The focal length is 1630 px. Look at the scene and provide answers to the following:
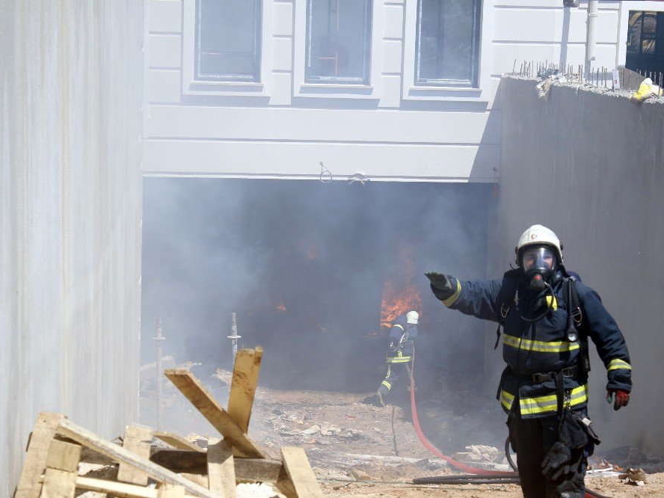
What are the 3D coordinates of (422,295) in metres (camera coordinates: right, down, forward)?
(1.52, 0.78, 27.33)

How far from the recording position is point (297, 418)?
22809 mm

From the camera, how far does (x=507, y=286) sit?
30.5 feet

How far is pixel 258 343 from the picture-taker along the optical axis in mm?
27538

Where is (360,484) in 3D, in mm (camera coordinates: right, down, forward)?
(219, 1836, 12752)

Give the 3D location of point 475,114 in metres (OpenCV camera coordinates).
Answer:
(2.04, -1.92, 23.19)

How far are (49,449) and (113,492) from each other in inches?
12.3

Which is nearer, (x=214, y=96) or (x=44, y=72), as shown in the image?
(x=44, y=72)

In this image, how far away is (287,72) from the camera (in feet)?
74.3

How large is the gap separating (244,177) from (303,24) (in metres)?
2.32

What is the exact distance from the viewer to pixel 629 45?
115 ft

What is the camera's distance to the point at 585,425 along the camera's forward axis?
8605mm

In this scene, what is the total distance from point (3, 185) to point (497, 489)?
6709 mm

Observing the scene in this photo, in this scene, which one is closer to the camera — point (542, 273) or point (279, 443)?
point (542, 273)

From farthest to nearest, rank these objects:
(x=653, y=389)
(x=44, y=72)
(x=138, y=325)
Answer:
(x=138, y=325) → (x=653, y=389) → (x=44, y=72)

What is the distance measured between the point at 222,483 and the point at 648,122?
7.30 m

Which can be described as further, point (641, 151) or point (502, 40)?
point (502, 40)

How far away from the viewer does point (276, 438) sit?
20.9 metres

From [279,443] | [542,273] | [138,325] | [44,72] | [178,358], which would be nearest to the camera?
[44,72]

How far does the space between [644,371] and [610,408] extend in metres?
1.87

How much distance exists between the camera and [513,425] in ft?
30.0

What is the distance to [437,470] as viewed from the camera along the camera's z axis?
1682 centimetres

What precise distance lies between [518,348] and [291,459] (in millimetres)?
1768
